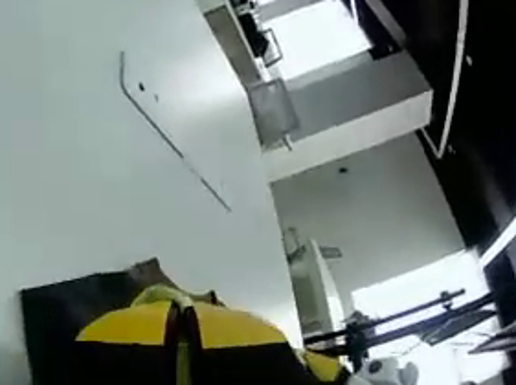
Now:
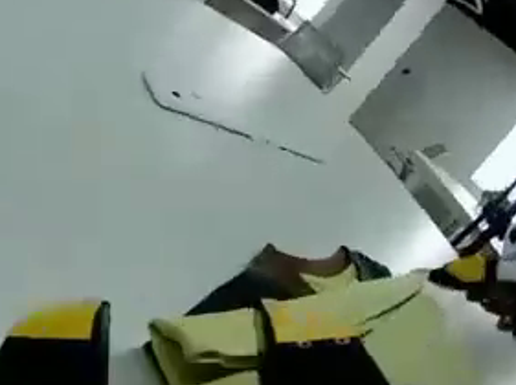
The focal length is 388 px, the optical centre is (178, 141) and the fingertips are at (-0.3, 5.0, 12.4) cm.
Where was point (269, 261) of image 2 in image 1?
[151, 273]
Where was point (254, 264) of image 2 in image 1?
[137, 271]
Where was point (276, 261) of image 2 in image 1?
[157, 276]
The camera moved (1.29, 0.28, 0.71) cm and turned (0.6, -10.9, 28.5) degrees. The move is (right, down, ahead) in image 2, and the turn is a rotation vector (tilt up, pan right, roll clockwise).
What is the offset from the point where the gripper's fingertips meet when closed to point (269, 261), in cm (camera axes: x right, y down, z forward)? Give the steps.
In image 1: (151, 273)
Lens distortion: too large to triangulate
Depth ≈ 23.6 cm
Right of the camera ≈ 5.8 cm
Down from the camera ≈ 7.7 cm
From the fingertips = (right, down, depth) - fingertips = (5.8, 7.7, 23.6) - (-0.3, 5.0, 12.4) = (6.1, 2.7, 11.2) cm
Between the fingers? no
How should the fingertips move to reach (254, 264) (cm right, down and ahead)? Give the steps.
In image 1: (137, 271)
Lens distortion: too large to triangulate
Depth ≈ 22.6 cm
Right of the camera ≈ 4.7 cm
Down from the camera ≈ 7.6 cm
From the fingertips = (right, down, depth) - fingertips = (4.7, 7.6, 22.6) - (-0.3, 5.0, 12.4) = (5.0, 2.6, 10.2) cm
Between the fingers? no
